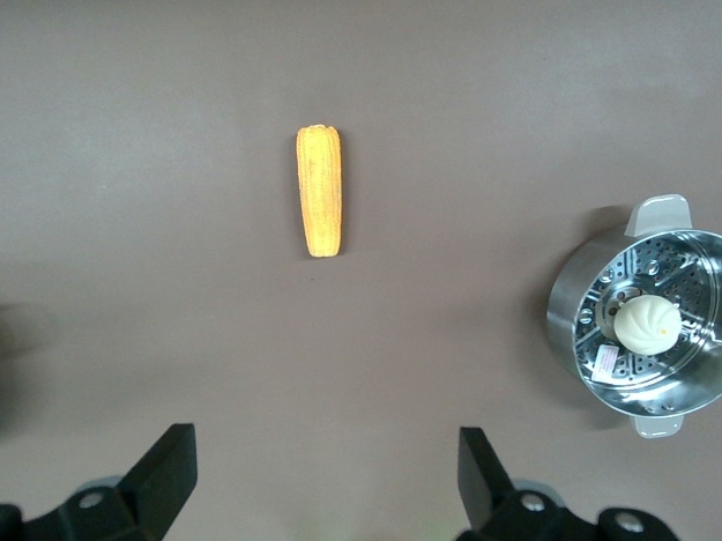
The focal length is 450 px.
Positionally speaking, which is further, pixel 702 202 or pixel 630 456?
pixel 630 456

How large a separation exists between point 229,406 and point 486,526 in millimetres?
585

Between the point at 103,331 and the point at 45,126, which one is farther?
the point at 103,331

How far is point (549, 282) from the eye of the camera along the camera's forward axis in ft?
1.968

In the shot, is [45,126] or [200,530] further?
[200,530]

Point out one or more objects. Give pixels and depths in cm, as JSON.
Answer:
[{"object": "steel steamer pot", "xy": [572, 297], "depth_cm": 54.7}, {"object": "pale bun", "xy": [647, 323], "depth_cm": 52.4}]

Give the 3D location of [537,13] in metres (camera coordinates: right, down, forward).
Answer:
(0.208, -0.303, 0.524)

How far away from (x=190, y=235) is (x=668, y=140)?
61.9cm

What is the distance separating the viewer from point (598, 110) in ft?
1.807

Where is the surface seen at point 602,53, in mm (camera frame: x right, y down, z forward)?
(291, -261, 536)

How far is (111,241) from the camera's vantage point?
1.863 feet

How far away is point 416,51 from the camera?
52.9cm

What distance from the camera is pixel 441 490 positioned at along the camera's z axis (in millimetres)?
665

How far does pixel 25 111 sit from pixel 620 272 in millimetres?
755

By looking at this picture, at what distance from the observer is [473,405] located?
636 mm

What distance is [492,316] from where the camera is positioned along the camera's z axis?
1.990 ft

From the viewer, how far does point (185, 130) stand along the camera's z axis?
54.1 cm

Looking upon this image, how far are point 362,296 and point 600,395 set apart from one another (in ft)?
1.074
